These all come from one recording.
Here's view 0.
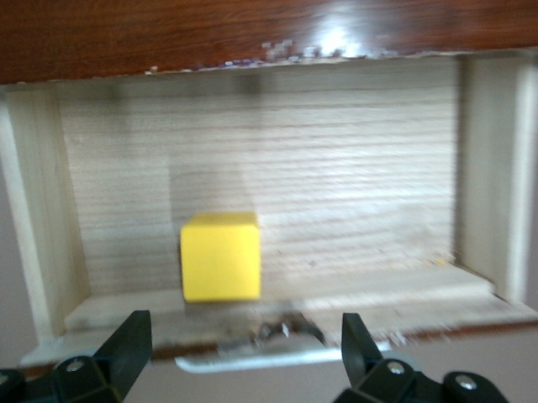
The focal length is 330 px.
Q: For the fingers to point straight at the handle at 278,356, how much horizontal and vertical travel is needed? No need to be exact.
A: 1 in right and 2 in down.
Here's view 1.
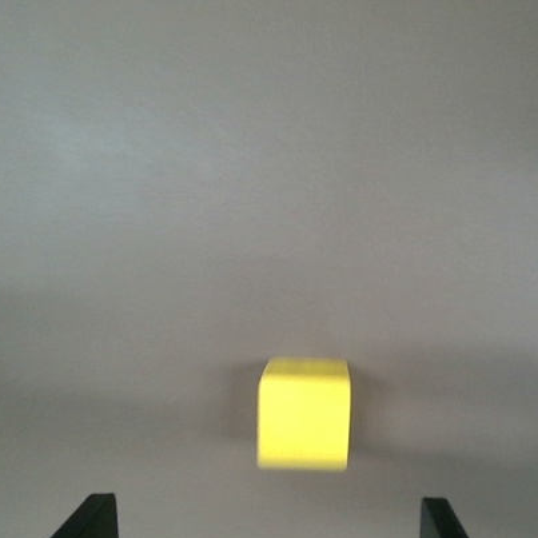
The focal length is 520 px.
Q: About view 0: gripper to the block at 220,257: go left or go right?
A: Left, that's it.
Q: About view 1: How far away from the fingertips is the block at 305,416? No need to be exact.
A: Something like 5 in.
